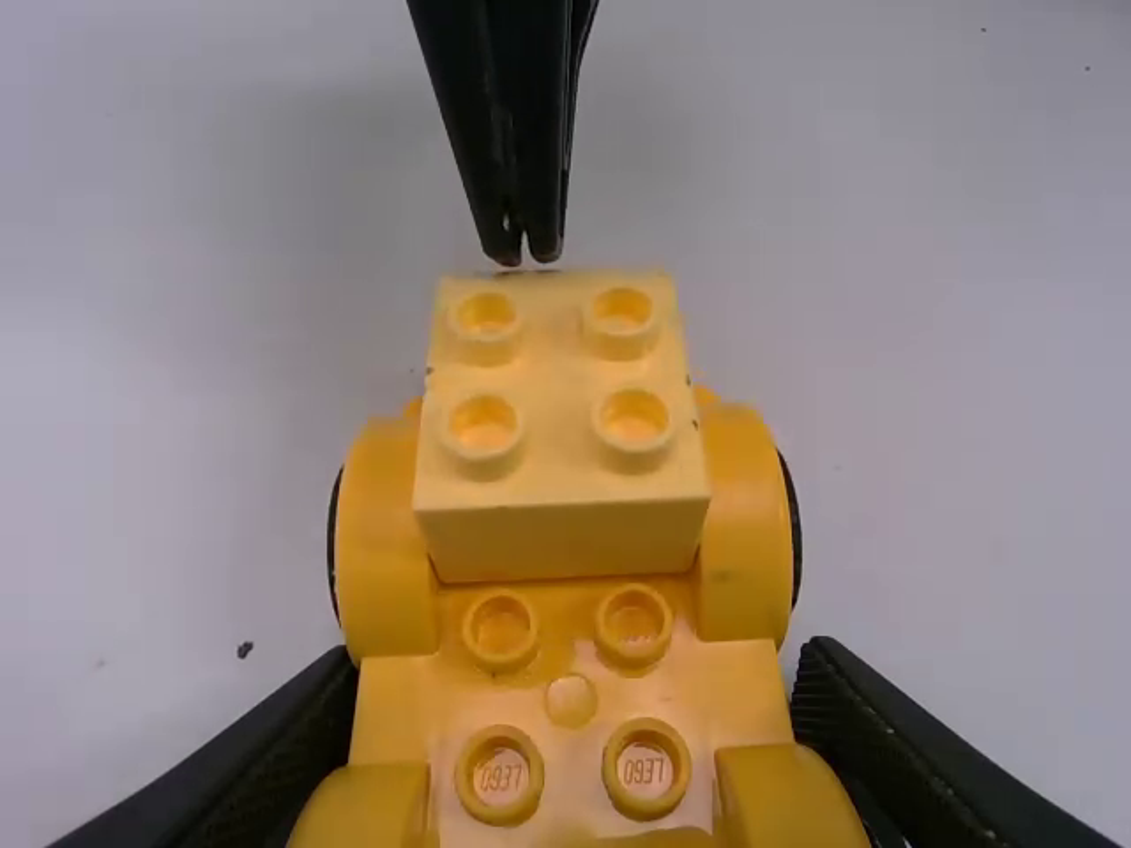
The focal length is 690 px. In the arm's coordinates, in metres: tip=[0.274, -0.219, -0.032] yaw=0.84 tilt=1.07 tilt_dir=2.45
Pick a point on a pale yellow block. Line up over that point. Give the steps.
Pale yellow block: pixel (562, 407)
Where the gripper would land: (584, 681)
Gap right in the picture: about 0.000 m
Gap up in the picture: about 0.021 m
Picture right, in the arm's axes = (cos(yaw), sin(yaw)) = (cos(0.84), sin(0.84)) = (0.667, 0.745)
Picture up, in the arm's axes = (-sin(yaw), cos(yaw)) = (-0.745, 0.667)
Move = gap right * picture right + gap up * picture up = 0.000 * (0.667, 0.745) + 0.021 * (-0.745, 0.667) = (-0.016, 0.014) m
Goal = tip + move = (0.274, -0.219) + (-0.016, 0.014) = (0.258, -0.205) m
Length of the move = sqrt((-0.016)^2 + 0.014^2) = 0.021 m
Lined up before moving (within 0.02 m)? 0.021 >= 0.02, so no
